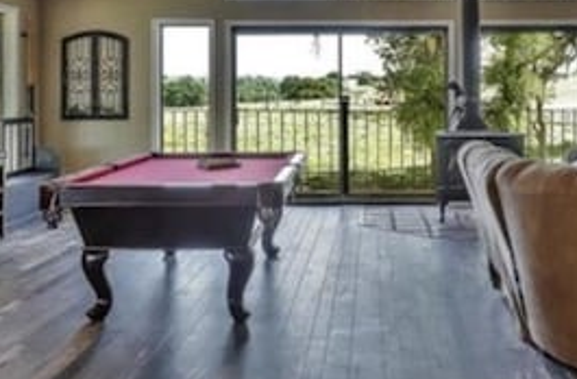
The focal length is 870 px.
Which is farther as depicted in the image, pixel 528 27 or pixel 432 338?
pixel 528 27

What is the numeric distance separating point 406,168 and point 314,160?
103cm

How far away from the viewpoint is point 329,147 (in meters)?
9.77

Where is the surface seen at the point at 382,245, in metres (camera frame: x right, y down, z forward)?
(0.77, 0.44, 7.19)

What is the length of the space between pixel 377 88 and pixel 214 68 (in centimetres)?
184

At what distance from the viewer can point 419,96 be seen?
9644mm

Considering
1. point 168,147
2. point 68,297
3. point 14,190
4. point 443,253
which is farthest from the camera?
point 168,147

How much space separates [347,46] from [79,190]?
551 cm

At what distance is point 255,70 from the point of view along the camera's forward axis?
9776 mm

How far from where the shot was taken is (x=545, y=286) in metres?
3.90

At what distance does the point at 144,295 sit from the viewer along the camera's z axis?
552 cm

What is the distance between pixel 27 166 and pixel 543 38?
5.79 metres

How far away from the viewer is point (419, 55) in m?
9.63

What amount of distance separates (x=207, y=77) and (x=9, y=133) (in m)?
2.16

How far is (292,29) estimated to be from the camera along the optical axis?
9.66 metres

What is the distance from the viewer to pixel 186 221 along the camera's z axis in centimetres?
475

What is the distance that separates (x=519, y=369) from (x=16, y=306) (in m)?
2.94

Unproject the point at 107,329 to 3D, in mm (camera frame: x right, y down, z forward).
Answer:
(-941, 725, 4771)

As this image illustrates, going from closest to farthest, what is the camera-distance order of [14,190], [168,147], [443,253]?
[443,253]
[14,190]
[168,147]

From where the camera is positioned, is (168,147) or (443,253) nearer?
(443,253)

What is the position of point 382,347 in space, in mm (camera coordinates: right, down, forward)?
(468, 768, 4390)

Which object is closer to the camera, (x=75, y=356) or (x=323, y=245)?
(x=75, y=356)

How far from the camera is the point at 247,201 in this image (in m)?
4.59
